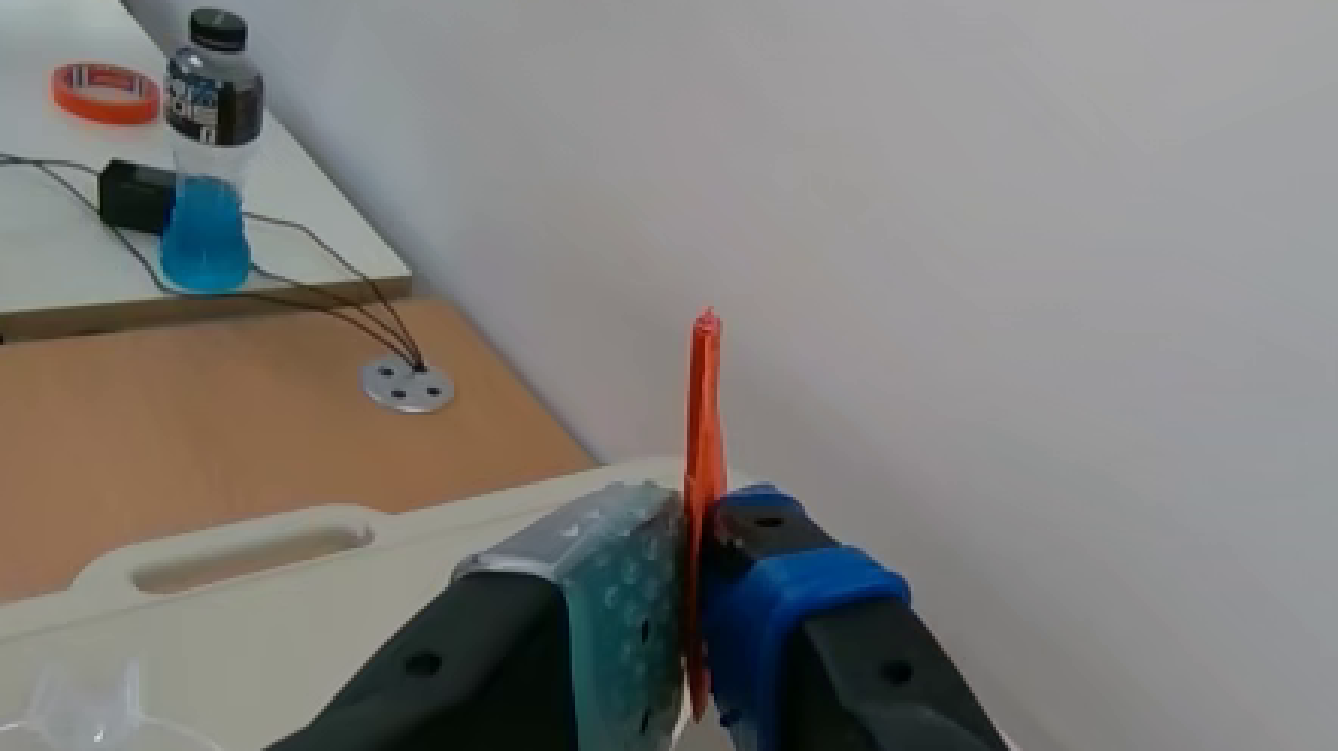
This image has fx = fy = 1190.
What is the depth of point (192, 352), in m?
0.93
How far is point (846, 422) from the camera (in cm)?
80.0
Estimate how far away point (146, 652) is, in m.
0.46
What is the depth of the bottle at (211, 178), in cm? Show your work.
Physical size ~ 22.6 cm
Edges: (208, 292), (217, 10)
Size in the image = sqrt((217 - 208)**2 + (292 - 10)**2) = 282 px
Distance from the camera = focal length * physical size / size in the image = 1190 * 22.6 / 282 = 95.4 cm
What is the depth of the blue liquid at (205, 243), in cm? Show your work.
Physical size ~ 9.1 cm
Edges: (205, 180), (205, 292)
Size in the image = 292 - 180 = 112 px
Distance from the camera = focal length * physical size / size in the image = 1190 * 9.1 / 112 = 96.7 cm
